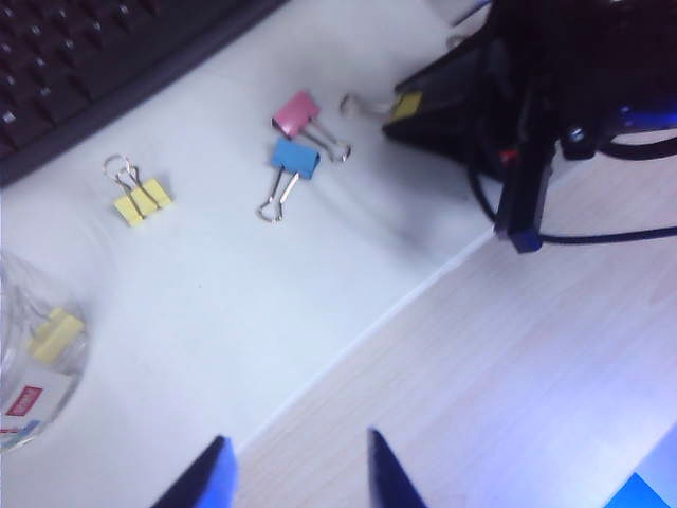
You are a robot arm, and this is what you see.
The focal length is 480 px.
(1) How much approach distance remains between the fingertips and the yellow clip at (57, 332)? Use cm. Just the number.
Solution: 11.7
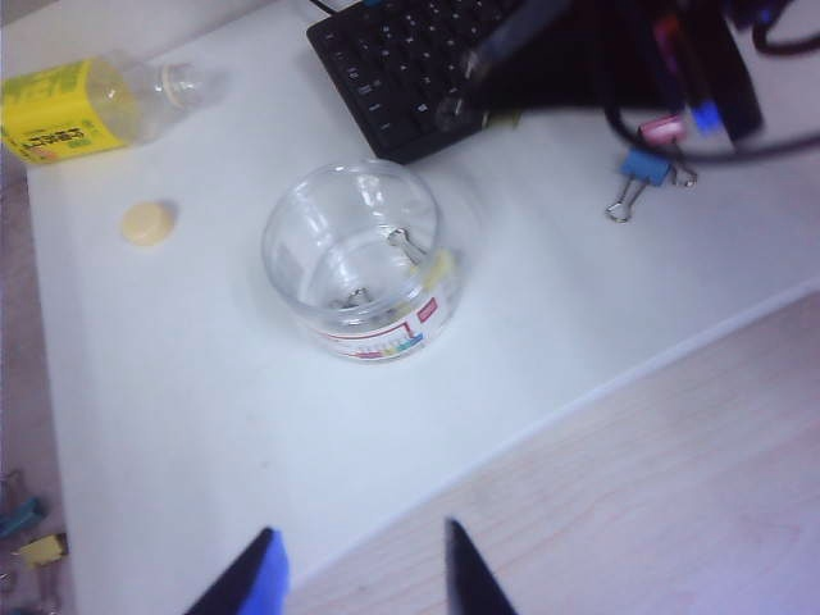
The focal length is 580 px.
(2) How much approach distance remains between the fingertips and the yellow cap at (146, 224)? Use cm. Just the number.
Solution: 32.7
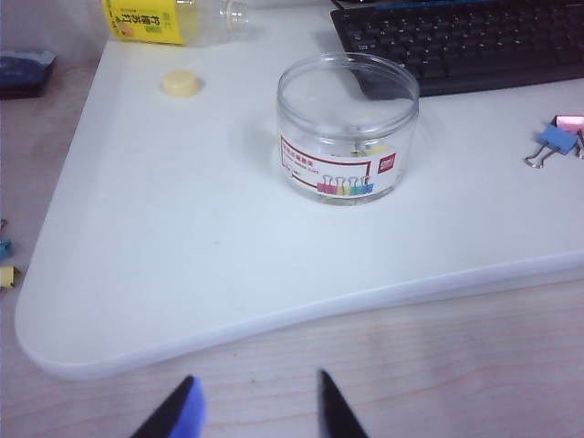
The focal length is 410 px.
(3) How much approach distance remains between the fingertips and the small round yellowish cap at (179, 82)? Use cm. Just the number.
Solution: 35.0
